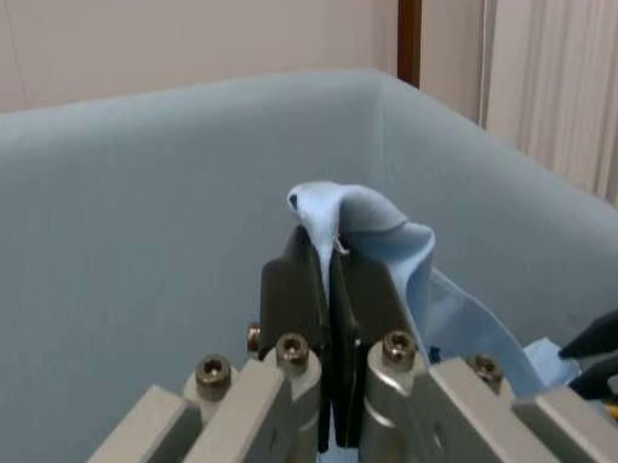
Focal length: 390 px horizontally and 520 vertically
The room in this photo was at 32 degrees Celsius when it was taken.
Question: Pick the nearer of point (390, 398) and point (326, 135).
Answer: point (390, 398)

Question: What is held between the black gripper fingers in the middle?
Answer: A light blue cloth

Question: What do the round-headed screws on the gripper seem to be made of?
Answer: They seem to be made of metal.

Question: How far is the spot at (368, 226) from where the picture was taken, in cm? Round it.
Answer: 14

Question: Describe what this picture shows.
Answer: A robot gripper with dark fingers pinches a piece of light blue fabric in front of a blue-grey padded-looking surface, with a pale wall behind.

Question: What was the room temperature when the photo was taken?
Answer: 32 degrees Celsius

